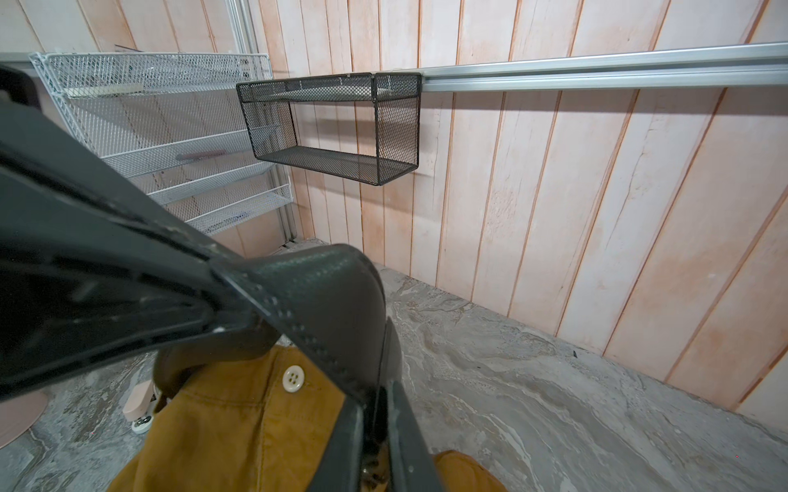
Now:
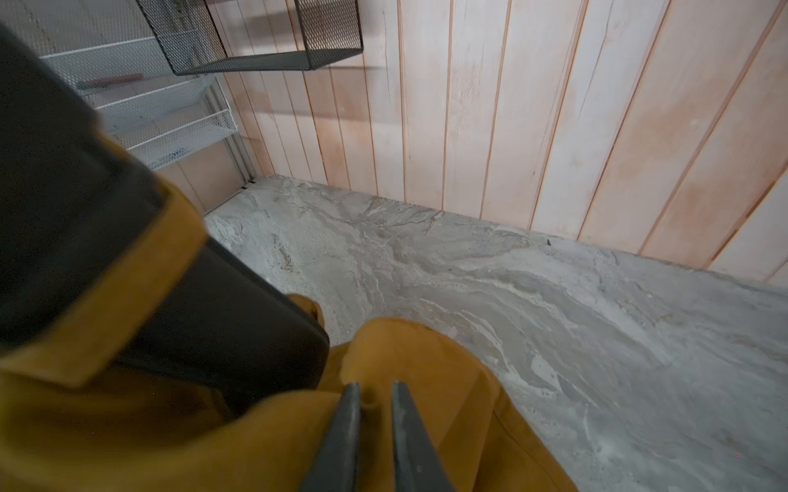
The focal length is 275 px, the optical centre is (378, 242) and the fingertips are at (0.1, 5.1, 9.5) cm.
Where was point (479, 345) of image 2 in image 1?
[508, 456]
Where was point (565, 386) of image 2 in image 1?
out of view
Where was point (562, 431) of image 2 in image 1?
out of view
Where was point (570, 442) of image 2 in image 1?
out of view
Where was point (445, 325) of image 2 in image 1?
[473, 428]
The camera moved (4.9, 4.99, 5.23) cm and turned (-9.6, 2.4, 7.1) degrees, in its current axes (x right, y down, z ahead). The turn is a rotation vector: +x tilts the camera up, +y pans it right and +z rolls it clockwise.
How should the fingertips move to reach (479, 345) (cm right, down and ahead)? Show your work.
In image 1: (508, 456)
Lens distortion: small, but non-square pixels can throw off triangulation
Depth by eye: about 31.6 cm
Right of the camera: about 11.7 cm
Down from the camera: about 11.0 cm
Offset = (right, down, depth) - fingertips = (11.7, 11.0, 31.6) - (0.1, 5.1, 9.5) = (11.6, 5.9, 22.1) cm
Would closing now pinch that exact spot? no
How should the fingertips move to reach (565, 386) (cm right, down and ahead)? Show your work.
In image 1: out of view, so can't triangulate
Depth by eye: about 27.2 cm
Right of the camera: about 18.6 cm
Down from the camera: about 13.3 cm
Offset = (right, down, depth) - fingertips = (18.6, 13.3, 27.2) - (0.1, 5.1, 9.5) = (18.5, 8.2, 17.7) cm
Would closing now pinch that exact spot? no
